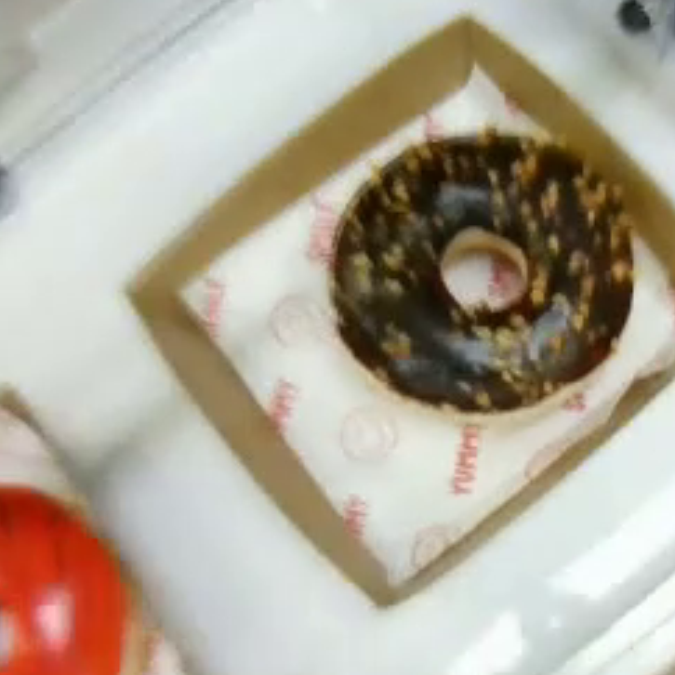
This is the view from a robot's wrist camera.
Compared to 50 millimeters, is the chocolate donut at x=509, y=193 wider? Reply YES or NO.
YES
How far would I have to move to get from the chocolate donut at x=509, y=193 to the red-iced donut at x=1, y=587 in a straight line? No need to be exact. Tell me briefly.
Around 196 millimeters, point to point.
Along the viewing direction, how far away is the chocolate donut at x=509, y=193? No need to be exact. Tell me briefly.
The chocolate donut at x=509, y=193 sits about 300 millimeters away.
